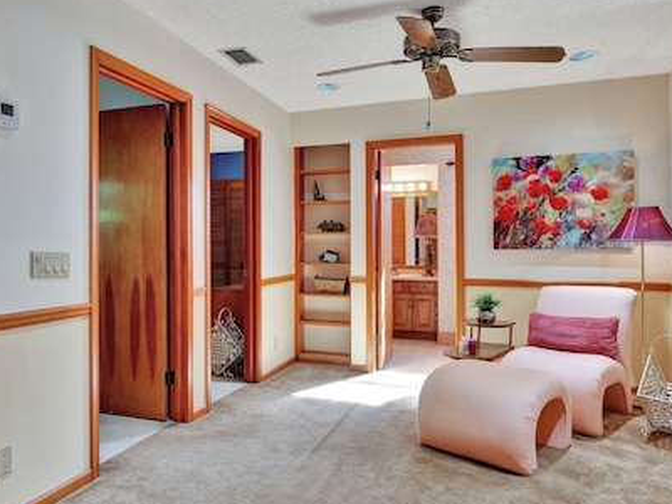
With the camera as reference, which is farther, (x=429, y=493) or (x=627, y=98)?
(x=627, y=98)

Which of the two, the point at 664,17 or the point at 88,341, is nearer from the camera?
the point at 88,341

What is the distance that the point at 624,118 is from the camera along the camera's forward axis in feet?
14.2

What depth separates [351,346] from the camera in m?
5.01

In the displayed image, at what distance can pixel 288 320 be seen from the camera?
16.6 feet

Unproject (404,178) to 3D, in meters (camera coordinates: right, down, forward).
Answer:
(0.90, -1.00, 7.12)

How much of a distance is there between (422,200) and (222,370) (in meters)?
3.83

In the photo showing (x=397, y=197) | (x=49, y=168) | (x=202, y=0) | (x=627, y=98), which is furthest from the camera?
(x=397, y=197)

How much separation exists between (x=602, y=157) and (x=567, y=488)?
2812 millimetres

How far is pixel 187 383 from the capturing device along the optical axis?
3.33 meters

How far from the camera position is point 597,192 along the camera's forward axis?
14.4ft

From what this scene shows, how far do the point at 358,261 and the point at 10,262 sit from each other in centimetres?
334

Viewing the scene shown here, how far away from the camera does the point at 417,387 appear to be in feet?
14.5

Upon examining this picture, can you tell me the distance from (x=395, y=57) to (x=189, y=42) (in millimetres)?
1427

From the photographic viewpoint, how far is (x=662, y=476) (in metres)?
2.77

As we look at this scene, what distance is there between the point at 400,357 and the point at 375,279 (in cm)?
119

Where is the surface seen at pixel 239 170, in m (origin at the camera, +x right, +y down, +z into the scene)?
(-1.18, -0.98, 6.06)

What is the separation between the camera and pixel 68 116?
234cm

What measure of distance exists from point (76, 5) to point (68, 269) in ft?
4.24

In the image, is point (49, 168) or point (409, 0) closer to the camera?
point (49, 168)

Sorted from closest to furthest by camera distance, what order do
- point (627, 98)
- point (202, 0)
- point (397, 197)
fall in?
point (202, 0), point (627, 98), point (397, 197)

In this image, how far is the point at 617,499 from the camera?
249 centimetres

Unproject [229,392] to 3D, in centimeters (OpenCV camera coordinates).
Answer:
(-88, 115, 409)
